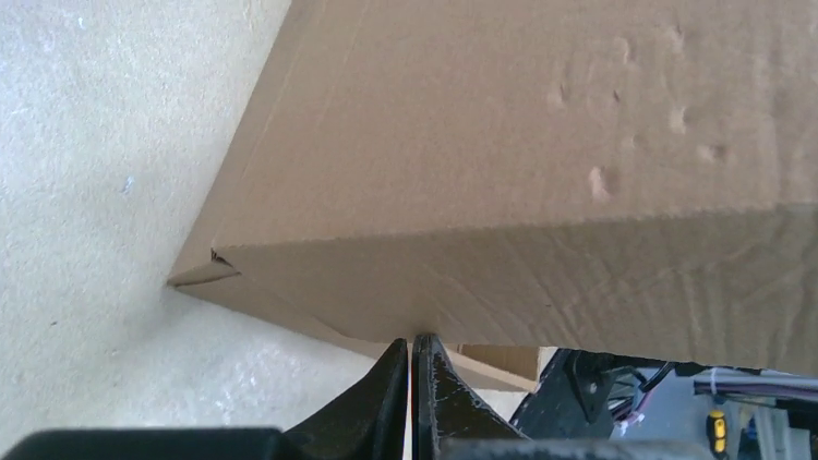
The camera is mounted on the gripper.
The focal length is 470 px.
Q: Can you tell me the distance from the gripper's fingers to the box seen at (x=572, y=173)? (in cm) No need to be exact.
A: 8 centimeters
